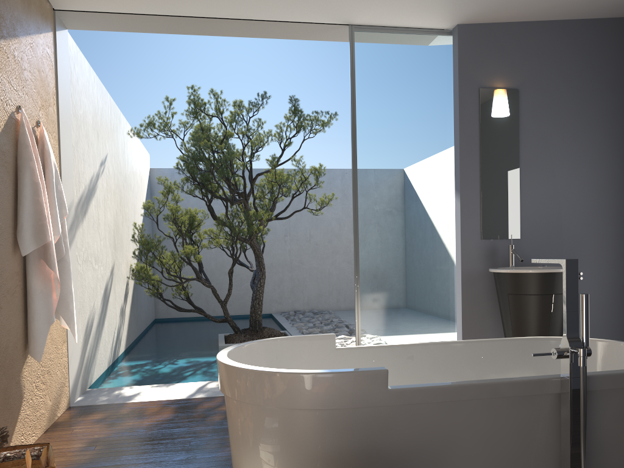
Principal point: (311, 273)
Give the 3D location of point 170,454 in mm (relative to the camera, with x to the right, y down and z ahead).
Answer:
(-808, 1038, 3088)

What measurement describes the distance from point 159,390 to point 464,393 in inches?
127

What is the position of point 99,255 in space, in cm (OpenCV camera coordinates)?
(-211, -18, 533)

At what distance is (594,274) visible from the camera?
15.7ft

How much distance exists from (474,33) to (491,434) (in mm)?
3657

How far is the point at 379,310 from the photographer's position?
15.0ft

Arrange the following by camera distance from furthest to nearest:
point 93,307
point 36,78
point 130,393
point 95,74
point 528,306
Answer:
point 95,74 → point 93,307 → point 130,393 → point 528,306 → point 36,78

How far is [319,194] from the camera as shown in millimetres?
10380

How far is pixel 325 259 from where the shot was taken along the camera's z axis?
34.3 ft

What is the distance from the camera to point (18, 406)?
3.09 meters

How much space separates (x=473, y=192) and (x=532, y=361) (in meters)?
1.99

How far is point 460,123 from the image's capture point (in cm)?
451

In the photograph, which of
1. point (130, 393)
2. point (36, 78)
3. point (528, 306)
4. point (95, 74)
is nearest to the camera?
point (36, 78)

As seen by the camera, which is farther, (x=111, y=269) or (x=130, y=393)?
(x=111, y=269)

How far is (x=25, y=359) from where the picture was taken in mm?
3219

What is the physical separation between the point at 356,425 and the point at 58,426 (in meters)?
2.58

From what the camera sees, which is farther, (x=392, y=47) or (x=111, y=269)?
(x=111, y=269)

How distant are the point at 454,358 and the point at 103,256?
3.98 metres

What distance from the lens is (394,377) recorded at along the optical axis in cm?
282

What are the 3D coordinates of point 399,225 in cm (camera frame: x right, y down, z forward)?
(74, -40, 456)

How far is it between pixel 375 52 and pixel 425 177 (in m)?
1.12

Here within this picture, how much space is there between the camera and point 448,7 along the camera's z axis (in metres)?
4.14
